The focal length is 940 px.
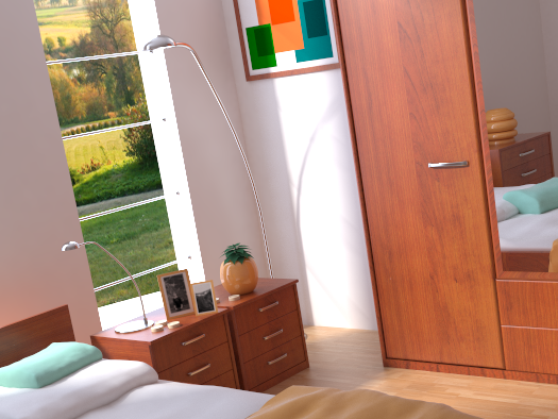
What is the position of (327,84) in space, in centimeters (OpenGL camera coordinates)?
(24, 61, -467)

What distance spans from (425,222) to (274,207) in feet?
4.36

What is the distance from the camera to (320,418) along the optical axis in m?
2.79

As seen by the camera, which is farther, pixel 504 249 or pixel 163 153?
pixel 163 153

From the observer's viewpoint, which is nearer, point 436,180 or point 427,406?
point 427,406

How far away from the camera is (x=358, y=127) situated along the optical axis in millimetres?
4022

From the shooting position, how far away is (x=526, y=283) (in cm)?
366

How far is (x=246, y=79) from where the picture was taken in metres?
4.98

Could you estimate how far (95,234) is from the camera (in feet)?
21.3

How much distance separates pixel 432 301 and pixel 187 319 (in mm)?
1031

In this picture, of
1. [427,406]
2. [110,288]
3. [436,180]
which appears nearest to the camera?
[427,406]

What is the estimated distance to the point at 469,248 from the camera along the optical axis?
3788 mm

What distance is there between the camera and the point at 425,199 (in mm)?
3877

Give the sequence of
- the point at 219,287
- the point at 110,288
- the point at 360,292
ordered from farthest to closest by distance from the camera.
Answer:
the point at 110,288
the point at 360,292
the point at 219,287

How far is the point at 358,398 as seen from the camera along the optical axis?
2914 mm

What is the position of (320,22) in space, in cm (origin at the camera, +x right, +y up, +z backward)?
(20, 89, -460)

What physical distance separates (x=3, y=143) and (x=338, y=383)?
68.7 inches

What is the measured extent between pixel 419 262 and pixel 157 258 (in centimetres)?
310

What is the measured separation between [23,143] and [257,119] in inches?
53.1

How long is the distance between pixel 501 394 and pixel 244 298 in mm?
1174

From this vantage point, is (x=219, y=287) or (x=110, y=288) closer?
(x=219, y=287)

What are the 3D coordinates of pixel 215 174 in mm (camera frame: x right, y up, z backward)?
(-328, 176, -4935)

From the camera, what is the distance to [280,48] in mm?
4800
